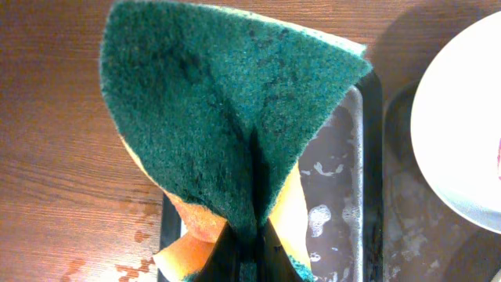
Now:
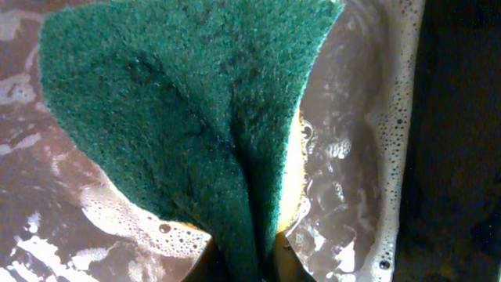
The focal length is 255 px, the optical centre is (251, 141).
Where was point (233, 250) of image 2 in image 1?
on the gripper
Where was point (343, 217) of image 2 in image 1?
[342, 249]
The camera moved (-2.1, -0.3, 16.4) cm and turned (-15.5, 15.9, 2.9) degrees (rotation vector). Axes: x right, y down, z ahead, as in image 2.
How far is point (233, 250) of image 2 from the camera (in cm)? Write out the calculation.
In image 1: it moves with the camera, so can't triangulate
Depth ≈ 7.6 cm
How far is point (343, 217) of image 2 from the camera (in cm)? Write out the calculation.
In image 1: (342, 249)
Lens distortion: small
Corrected for the turn = (342, 249) rotated by (15.5, -15.9, -2.9) degrees = (267, 168)
Shift in x = 267 − 343 = -76 px
Pixels from centre = 267 − 251 = 16 px
Depth = (focal length × move right − pixels from centre × move ahead) / shift = (255 × (-2.1) − 16 × 16.4) / (-76) = (-535.5 − 262.4) / (-76) = -797.9 / (-76) = 10.5 cm
